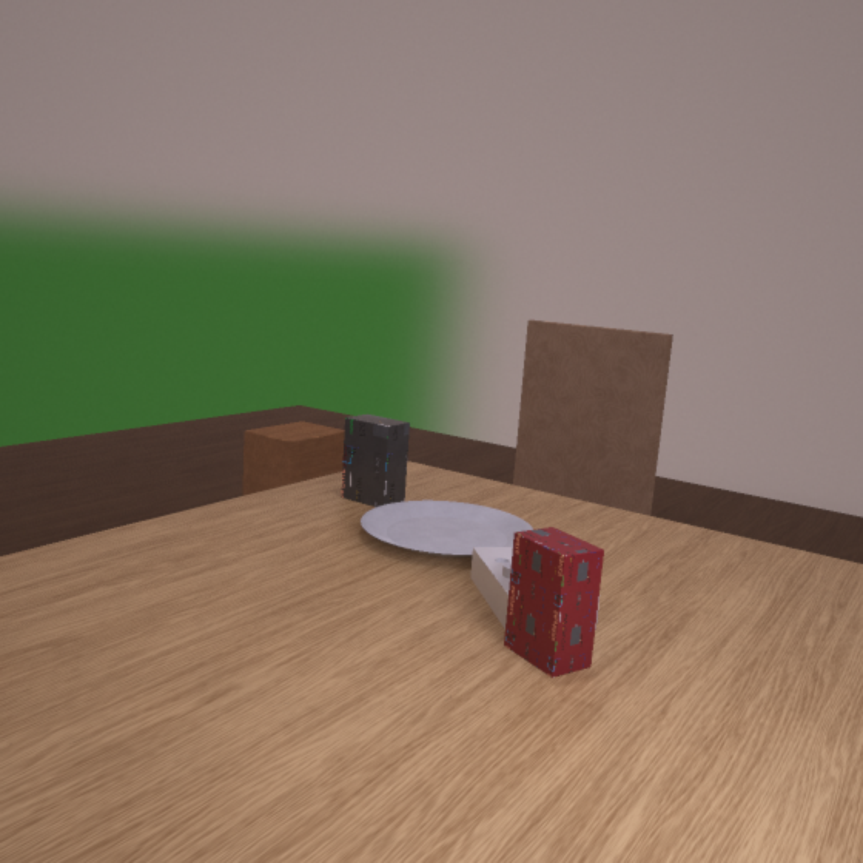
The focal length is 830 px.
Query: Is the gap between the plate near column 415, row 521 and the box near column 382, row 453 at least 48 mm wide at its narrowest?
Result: no
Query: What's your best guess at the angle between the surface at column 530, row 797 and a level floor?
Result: 0 deg
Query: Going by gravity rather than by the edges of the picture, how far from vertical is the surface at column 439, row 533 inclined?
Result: 90 deg
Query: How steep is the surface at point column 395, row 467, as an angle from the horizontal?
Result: 90 deg
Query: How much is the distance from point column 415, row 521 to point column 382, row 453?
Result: 118 mm
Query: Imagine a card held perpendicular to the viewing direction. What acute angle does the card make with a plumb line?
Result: 11 deg
